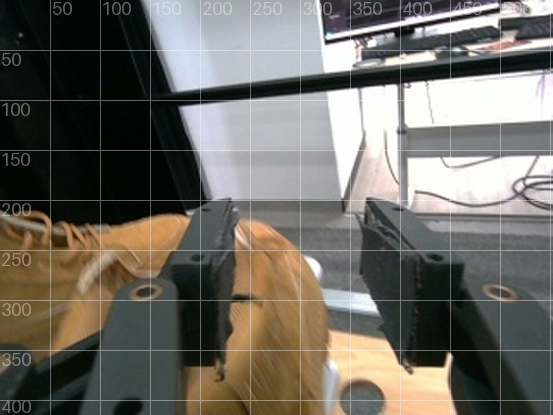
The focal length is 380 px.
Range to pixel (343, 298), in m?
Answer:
1.38 metres
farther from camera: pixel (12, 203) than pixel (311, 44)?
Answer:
no
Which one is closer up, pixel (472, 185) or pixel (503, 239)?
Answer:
pixel (503, 239)
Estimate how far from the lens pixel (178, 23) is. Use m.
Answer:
1.55 metres
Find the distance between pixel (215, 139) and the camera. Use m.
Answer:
1.84 metres
